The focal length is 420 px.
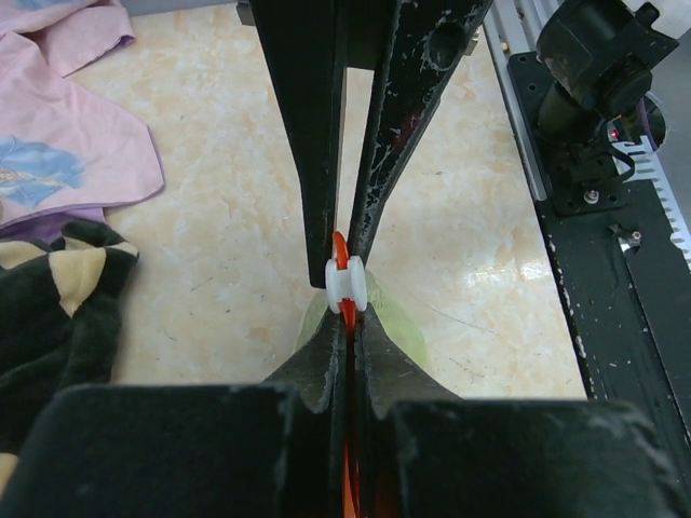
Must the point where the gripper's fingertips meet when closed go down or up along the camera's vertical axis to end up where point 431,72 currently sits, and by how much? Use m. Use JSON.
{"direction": "up", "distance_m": 0.060}

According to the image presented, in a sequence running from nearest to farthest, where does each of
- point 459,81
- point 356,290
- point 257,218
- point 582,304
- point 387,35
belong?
point 387,35 < point 356,290 < point 582,304 < point 257,218 < point 459,81

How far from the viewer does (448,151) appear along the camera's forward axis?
1.438ft

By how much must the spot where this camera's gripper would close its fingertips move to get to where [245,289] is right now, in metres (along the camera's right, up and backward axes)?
(-0.101, -0.010, -0.252)

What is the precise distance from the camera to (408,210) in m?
0.418

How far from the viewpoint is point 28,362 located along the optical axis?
0.298m

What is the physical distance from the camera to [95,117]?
1.539 feet

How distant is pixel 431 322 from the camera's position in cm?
38.0

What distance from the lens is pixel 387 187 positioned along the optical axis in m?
0.113

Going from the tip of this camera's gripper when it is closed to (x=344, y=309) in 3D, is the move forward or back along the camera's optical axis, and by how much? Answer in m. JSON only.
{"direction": "back", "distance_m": 0.023}

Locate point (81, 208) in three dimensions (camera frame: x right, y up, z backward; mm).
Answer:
(-267, 50, -414)

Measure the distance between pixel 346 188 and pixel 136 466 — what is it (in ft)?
1.345

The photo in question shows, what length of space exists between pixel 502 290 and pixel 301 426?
374 mm

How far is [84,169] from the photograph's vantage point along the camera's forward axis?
1.418 feet

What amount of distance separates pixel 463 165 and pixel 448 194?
3.8 cm

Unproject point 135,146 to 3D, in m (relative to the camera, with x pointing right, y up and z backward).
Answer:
(-0.235, 0.124, -0.457)

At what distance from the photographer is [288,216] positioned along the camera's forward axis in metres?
0.424

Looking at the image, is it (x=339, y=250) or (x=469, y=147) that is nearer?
(x=339, y=250)

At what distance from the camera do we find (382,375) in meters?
0.085

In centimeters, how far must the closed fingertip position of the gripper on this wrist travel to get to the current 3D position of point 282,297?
25.6

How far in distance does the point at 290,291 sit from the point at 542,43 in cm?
30.2

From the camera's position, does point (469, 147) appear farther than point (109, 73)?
No

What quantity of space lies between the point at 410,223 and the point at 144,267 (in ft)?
0.874

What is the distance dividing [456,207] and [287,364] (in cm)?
35.2

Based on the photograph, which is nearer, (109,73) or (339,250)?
(339,250)

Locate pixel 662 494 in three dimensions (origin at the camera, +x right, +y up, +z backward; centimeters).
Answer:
(2.2, -1.6, -2.9)

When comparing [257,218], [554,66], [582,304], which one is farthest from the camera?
[257,218]
